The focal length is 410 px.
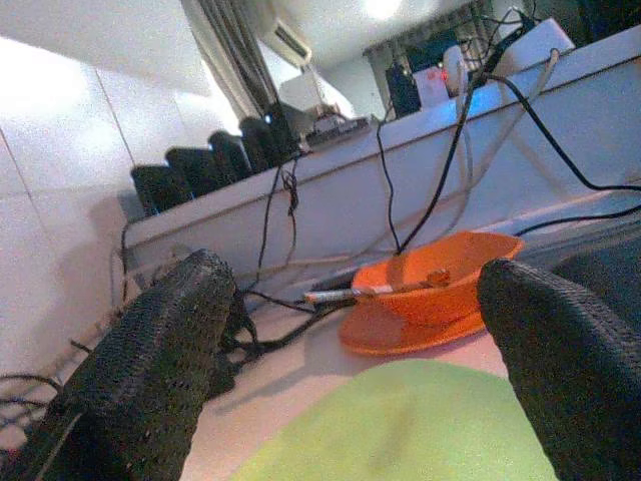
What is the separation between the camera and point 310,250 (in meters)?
0.675

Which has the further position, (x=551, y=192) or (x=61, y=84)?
(x=61, y=84)

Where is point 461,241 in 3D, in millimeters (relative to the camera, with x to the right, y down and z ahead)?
(172, -2, 508)

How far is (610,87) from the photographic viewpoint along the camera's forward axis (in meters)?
0.524

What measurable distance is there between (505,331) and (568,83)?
1.889 ft

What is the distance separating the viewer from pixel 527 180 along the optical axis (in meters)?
0.578

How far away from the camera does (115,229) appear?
2.544ft

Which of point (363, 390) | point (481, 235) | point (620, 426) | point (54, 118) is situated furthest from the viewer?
point (54, 118)

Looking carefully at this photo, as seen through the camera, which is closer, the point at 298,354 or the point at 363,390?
the point at 363,390

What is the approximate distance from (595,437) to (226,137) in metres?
0.744

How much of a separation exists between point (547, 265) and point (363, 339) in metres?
0.254

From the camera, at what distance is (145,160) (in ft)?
3.007

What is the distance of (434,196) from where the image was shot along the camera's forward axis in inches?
21.60

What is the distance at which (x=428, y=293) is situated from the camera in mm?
371

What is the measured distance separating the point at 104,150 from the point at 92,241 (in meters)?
0.200

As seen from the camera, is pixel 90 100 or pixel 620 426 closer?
pixel 620 426

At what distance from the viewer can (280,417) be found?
1.221 ft

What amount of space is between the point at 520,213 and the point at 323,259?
0.308 meters

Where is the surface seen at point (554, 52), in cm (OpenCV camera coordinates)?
(29.1, -23.9, 50.8)

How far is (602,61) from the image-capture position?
0.520 meters

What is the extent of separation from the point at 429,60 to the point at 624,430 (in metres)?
0.657

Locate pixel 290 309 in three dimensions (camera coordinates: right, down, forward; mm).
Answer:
(-53, 110, 671)

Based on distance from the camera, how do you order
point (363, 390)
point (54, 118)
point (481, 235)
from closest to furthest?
1. point (363, 390)
2. point (481, 235)
3. point (54, 118)
